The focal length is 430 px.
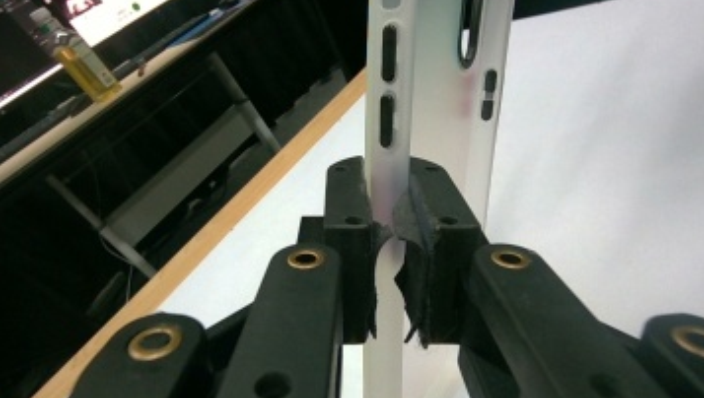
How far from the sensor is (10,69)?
1.254 m

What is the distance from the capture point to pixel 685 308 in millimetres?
203

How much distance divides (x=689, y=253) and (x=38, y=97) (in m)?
1.650

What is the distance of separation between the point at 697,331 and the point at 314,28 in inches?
104.20

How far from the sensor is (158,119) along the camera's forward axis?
1.770 m

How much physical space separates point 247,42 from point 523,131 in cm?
211.7

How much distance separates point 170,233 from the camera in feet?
6.105

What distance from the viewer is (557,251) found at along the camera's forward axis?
26.0 centimetres

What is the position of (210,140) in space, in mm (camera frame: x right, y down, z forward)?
(-579, -236, 1753)

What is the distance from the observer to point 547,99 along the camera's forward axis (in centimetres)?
38.4

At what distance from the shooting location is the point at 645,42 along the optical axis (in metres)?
0.381

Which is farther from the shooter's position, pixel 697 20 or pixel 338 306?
pixel 697 20

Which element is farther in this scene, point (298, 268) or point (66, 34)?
point (66, 34)

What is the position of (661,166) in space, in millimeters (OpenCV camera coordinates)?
(199, -21, 273)

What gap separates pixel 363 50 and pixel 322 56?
1205mm

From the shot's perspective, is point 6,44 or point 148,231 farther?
point 148,231

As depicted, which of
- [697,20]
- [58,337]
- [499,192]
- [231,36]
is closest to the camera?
[499,192]

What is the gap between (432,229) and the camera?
83 millimetres

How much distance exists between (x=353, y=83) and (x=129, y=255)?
1204 millimetres

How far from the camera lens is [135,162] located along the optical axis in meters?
1.739

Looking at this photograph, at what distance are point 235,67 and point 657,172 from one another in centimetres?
217.5

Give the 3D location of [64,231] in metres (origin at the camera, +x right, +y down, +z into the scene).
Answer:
(-1.001, 0.114, 1.478)

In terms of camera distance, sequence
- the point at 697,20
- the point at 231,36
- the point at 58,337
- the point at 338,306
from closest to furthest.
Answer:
1. the point at 338,306
2. the point at 697,20
3. the point at 231,36
4. the point at 58,337
